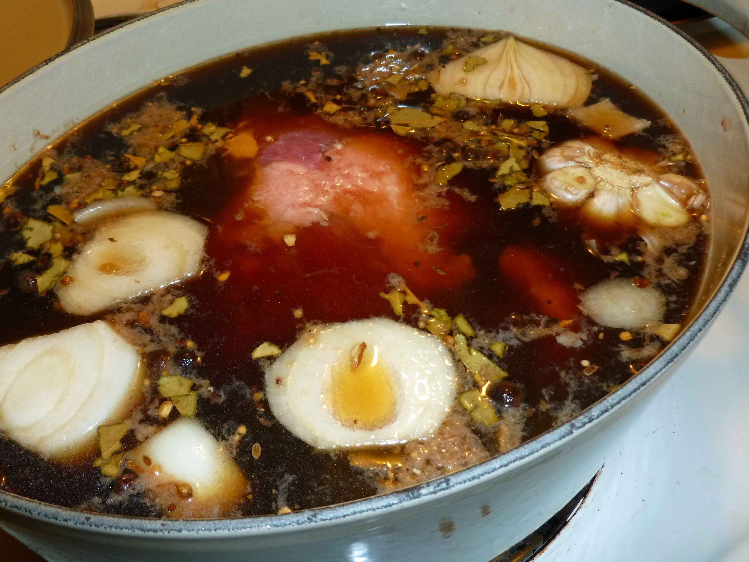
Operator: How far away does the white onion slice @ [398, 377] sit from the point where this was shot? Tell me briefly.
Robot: The white onion slice @ [398, 377] sits about 27.4 cm away.
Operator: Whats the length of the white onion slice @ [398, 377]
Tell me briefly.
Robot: I'd guess 6.7 cm.
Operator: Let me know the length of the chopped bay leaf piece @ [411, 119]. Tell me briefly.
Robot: Looks like 2.6 cm.
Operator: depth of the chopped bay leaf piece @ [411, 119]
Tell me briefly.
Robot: Somewhere near 36.4 cm.
